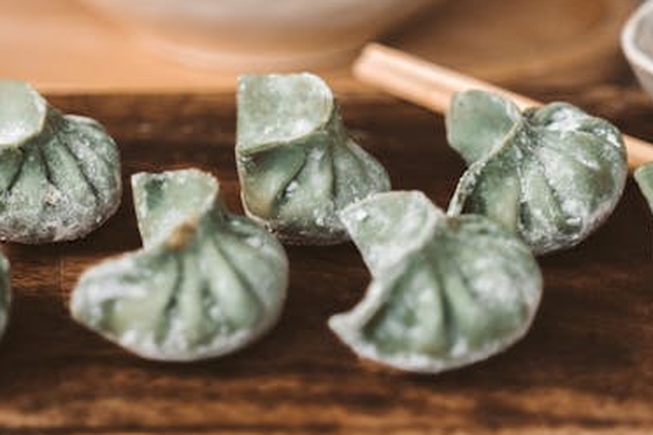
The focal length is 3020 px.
The round wooden board at 86,53 sits 0.985 m from the camera.
The camera depth at the green dumpling at 185,276 is 0.728 m.
The range from the camera to the surface at 246,9 is 0.939 m.
